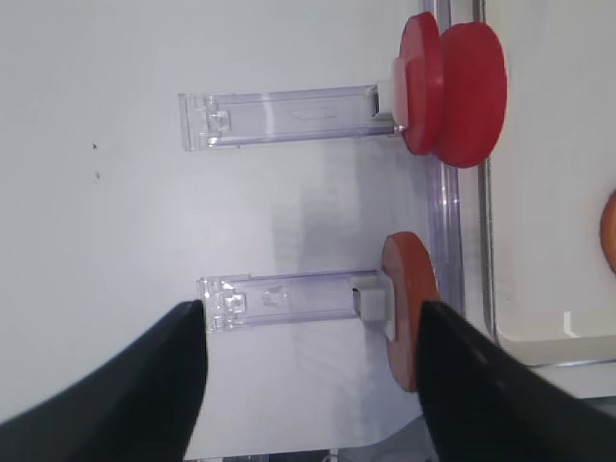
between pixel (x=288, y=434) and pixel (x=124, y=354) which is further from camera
pixel (x=288, y=434)
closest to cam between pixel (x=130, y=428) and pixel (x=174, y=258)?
pixel (x=130, y=428)
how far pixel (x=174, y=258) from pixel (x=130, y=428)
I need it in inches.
10.6 inches
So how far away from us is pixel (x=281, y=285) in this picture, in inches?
13.3 inches
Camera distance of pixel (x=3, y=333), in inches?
13.3 inches
